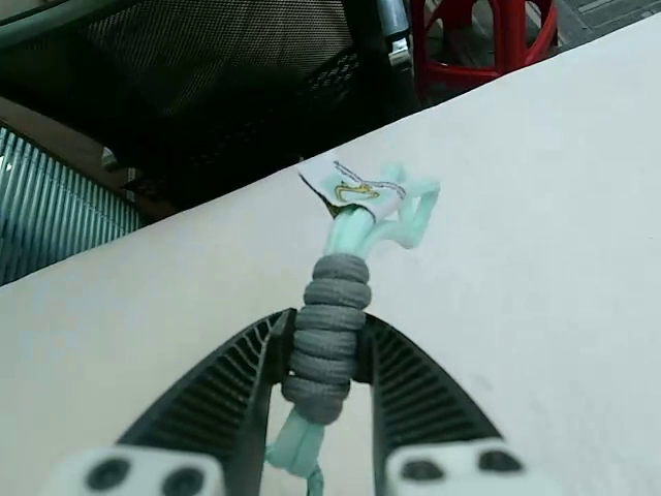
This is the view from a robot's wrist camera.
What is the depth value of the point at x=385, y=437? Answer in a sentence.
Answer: The picture puts the point at x=385, y=437 at a depth of 8.7 cm.
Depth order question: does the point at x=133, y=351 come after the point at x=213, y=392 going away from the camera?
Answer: Yes
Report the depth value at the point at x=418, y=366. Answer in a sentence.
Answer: The point at x=418, y=366 is at a depth of 11.0 cm.
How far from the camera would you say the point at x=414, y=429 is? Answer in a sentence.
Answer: The point at x=414, y=429 sits 8.9 cm from the camera.
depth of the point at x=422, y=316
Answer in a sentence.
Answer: The camera sees the point at x=422, y=316 at a depth of 35.0 cm.
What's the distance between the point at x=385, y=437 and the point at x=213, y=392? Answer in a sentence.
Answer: Between the point at x=385, y=437 and the point at x=213, y=392, the distance is 3.6 cm.
